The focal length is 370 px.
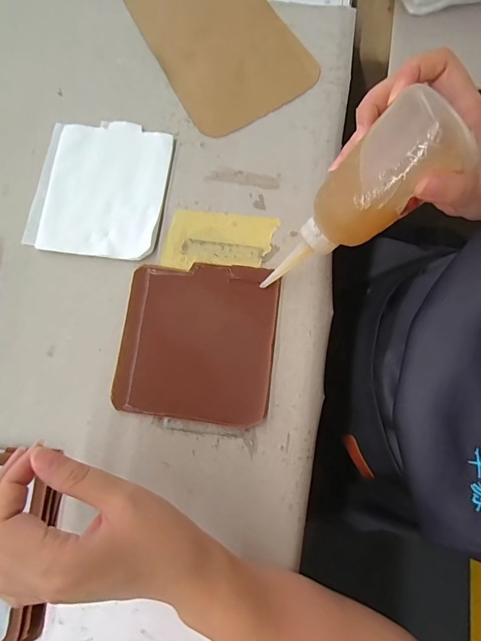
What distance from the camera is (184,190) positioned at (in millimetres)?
349

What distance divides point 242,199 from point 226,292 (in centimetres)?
9.2

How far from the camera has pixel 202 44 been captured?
37.5cm

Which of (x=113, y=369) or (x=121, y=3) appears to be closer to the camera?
(x=113, y=369)

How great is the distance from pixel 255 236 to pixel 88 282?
0.512 ft

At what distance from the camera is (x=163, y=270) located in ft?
1.086

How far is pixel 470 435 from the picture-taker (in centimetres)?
26.1

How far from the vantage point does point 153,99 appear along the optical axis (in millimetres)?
364

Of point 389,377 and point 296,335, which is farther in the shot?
point 389,377

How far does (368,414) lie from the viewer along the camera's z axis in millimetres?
380

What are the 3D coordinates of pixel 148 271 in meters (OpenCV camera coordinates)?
(-0.081, -0.043, 0.329)

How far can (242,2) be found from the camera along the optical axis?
1.224ft

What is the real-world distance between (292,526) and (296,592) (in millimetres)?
44

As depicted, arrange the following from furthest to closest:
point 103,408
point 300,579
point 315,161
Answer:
point 315,161 → point 103,408 → point 300,579

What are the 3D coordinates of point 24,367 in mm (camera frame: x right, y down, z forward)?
(-187, 41, 321)

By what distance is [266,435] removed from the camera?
0.306 metres

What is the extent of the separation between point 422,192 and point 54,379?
1.036 ft

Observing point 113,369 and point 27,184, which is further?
point 27,184

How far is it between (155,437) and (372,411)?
0.705ft

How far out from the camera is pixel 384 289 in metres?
0.459

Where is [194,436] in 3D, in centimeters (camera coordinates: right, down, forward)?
(-3.8, 9.6, 30.9)

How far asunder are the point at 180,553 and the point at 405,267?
1.297 feet

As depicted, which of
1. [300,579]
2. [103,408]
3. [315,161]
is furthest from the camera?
[315,161]
